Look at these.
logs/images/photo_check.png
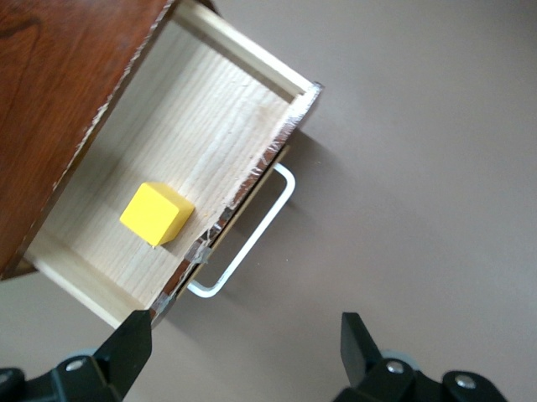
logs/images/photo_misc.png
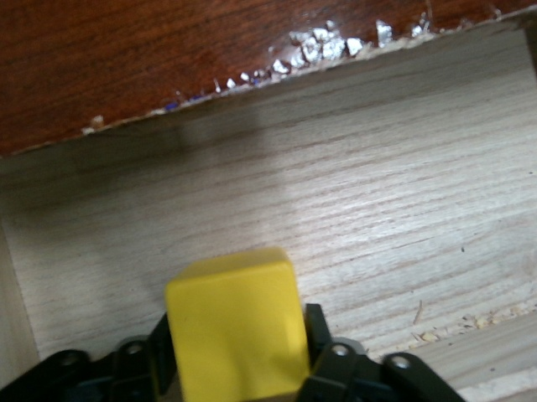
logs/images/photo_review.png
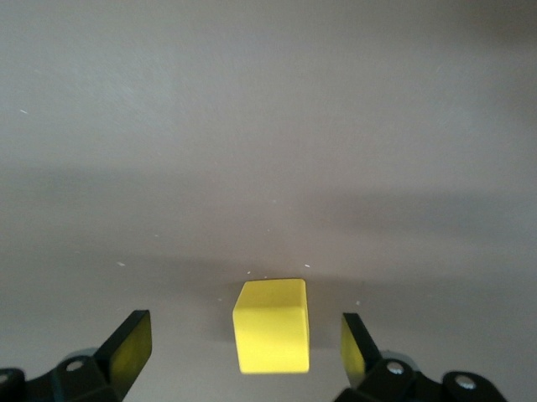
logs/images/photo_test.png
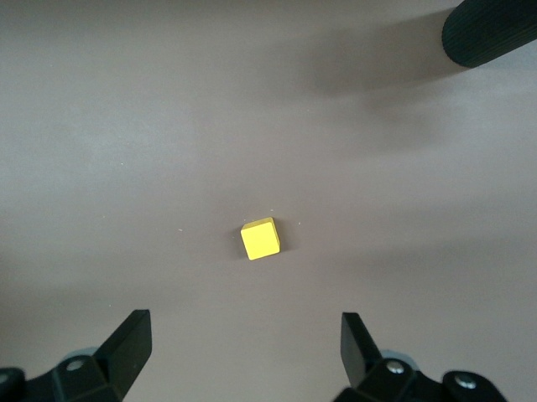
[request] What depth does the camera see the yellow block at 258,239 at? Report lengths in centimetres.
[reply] 48.8 centimetres.
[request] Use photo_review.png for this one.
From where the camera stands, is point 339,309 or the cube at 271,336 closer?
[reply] The cube at 271,336.
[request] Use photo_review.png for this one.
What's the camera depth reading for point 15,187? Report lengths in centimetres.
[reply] 27.0 centimetres.
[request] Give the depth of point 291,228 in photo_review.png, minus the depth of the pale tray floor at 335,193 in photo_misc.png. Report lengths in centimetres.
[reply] 8.0 centimetres.
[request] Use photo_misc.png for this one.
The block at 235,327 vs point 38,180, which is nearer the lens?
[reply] The block at 235,327.
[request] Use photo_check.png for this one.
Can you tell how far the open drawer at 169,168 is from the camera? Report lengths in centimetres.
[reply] 37.8 centimetres.
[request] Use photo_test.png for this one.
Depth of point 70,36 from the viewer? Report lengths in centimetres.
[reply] 50.6 centimetres.
